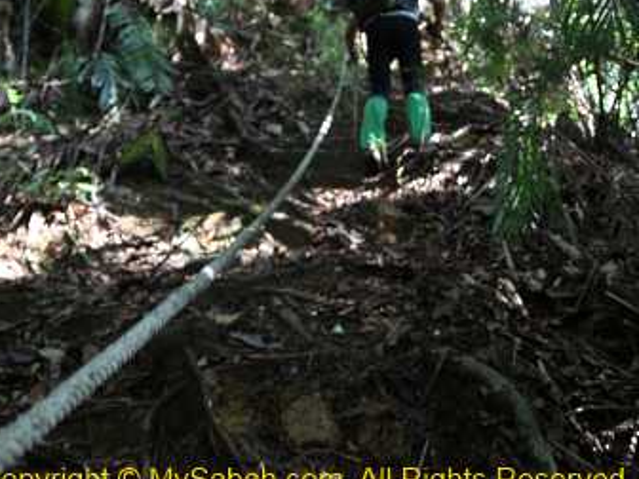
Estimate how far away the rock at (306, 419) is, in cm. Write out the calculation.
Edge pixels: (282, 426), (337, 426)
True size ≈ 16.1 cm
Size in pixels = 337 - 282 = 55 px
Focal length ≈ 770 px
Distance = focal length · true size / size in pixels = 770 · 16.1 / 55 = 225.4 cm
